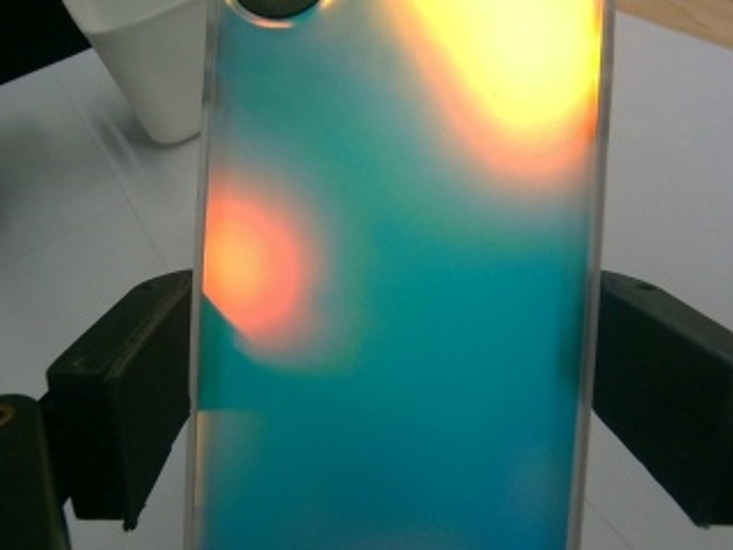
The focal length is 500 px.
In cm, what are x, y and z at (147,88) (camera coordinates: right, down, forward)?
(-14.5, -12.4, 32.1)

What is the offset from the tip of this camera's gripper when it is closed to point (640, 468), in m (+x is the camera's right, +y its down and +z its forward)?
(0.105, 0.070, 0.088)

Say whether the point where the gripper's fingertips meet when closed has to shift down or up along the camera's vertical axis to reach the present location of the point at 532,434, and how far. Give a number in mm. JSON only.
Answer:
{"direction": "down", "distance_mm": 18}

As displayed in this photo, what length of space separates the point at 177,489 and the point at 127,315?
0.592 ft

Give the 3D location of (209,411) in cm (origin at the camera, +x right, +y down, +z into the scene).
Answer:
(-2.5, 2.1, 7.6)

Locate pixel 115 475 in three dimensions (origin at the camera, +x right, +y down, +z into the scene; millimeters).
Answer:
(-32, 25, 61)

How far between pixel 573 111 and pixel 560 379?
41mm

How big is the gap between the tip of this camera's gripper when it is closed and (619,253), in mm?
199

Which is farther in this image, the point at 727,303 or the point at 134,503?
the point at 727,303

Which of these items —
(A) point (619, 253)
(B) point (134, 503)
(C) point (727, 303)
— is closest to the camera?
(B) point (134, 503)

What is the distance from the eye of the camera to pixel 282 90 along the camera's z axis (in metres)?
0.075

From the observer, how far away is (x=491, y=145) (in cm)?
7.6

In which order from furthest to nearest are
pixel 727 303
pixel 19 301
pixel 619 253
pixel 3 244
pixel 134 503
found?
1. pixel 3 244
2. pixel 19 301
3. pixel 619 253
4. pixel 727 303
5. pixel 134 503

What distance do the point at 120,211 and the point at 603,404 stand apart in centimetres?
33.2

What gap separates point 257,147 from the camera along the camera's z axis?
2.93 inches

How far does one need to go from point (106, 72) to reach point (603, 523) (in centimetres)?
51.5

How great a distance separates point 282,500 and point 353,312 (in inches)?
1.28

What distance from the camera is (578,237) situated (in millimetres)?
76

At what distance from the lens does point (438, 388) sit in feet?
0.253

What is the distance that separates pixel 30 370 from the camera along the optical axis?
10.42 inches

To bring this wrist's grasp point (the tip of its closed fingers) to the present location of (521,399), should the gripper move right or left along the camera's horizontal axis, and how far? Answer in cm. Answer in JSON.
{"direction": "right", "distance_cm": 2.1}

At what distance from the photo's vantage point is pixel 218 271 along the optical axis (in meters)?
0.075

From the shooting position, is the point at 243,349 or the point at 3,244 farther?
the point at 3,244

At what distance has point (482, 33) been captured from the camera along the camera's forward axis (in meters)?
0.075

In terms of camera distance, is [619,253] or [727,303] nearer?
[727,303]

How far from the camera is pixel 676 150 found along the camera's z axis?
0.304 m

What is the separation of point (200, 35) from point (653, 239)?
0.293 m
